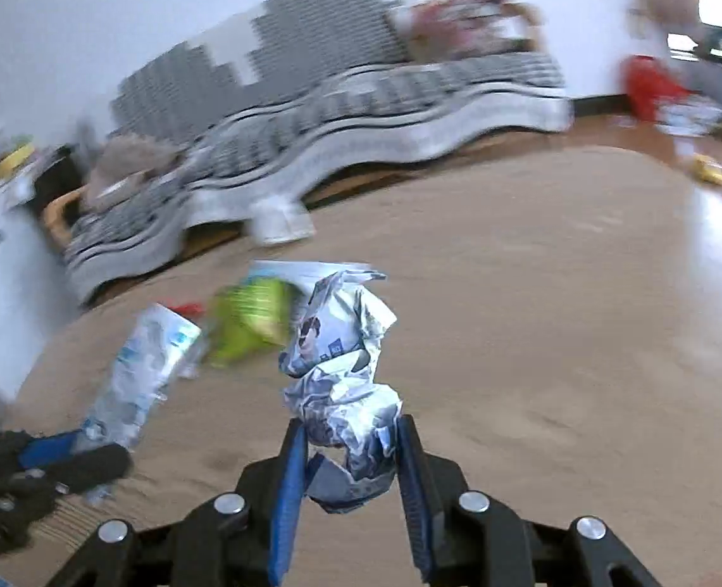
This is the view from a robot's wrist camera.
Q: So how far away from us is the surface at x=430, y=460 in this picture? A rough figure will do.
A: Maybe 10 cm.
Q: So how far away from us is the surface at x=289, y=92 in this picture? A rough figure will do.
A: Maybe 131 cm.
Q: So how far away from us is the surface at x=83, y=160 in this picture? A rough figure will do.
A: Maybe 149 cm.
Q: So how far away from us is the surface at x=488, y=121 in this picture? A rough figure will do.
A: Maybe 94 cm.
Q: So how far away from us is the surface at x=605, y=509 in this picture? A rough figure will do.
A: Maybe 17 cm.
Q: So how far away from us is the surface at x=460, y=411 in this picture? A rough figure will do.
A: Maybe 26 cm.
